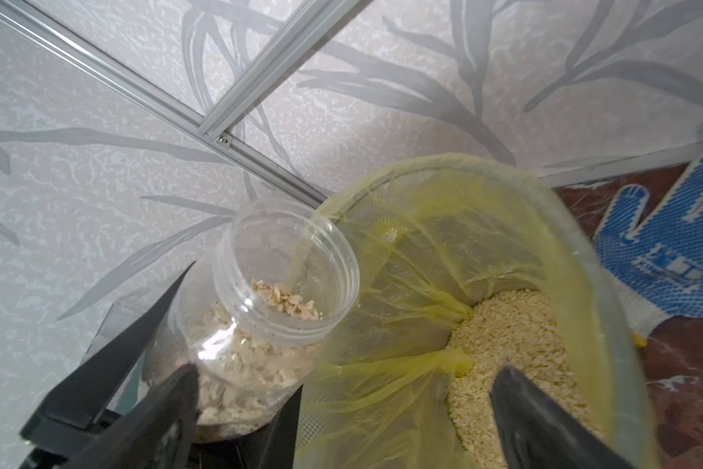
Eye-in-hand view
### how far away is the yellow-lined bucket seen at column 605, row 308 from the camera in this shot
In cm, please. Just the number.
12.8

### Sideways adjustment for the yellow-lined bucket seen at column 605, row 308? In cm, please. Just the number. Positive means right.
11.2

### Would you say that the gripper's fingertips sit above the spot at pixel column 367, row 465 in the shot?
yes

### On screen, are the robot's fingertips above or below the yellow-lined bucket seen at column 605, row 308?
below

